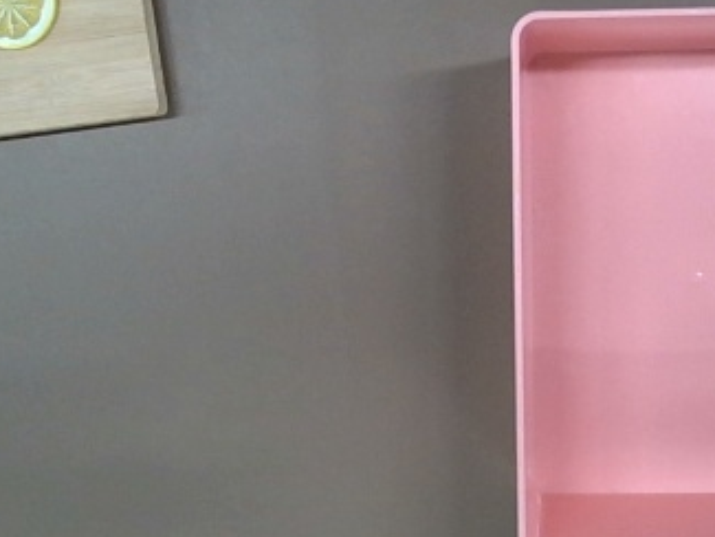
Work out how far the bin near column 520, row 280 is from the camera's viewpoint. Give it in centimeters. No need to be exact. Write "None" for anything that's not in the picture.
Approx. 46 centimetres.
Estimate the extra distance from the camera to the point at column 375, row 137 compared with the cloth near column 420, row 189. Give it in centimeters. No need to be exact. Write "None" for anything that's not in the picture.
None
